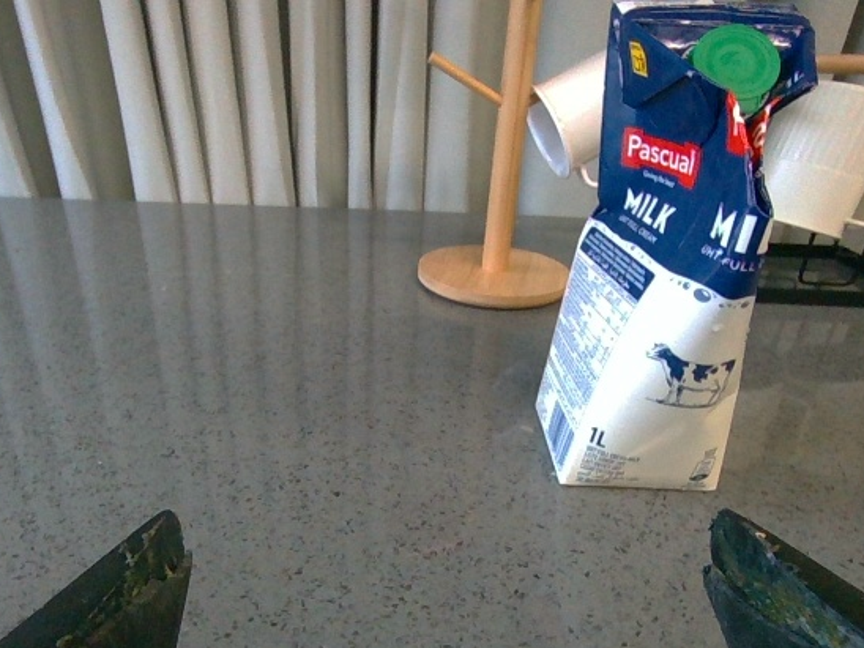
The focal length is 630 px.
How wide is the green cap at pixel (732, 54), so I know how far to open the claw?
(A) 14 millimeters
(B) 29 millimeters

(B)

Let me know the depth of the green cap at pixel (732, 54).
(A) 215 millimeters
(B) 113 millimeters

(A)

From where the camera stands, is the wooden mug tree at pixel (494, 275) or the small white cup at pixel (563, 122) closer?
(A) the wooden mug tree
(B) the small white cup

(B)

